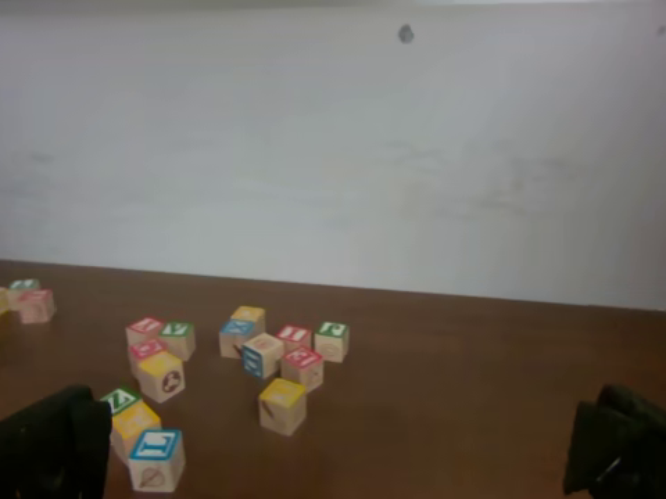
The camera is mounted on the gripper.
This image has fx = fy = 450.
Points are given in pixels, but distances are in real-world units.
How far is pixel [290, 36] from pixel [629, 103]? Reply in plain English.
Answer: That's roughly 40.7cm.
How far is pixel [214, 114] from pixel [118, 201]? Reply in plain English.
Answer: That's roughly 20.6cm.
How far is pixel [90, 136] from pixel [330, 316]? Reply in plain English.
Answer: That's roughly 43.1cm.
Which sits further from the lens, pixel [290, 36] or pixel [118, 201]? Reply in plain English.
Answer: Farther: pixel [118, 201]
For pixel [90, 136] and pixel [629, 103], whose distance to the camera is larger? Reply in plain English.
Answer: That's pixel [90, 136].
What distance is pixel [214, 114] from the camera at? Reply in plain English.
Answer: 60.0cm, roughly.
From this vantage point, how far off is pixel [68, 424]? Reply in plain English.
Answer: Looks like 7.7cm.
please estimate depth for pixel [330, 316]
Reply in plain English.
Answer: Maybe 57.2cm.
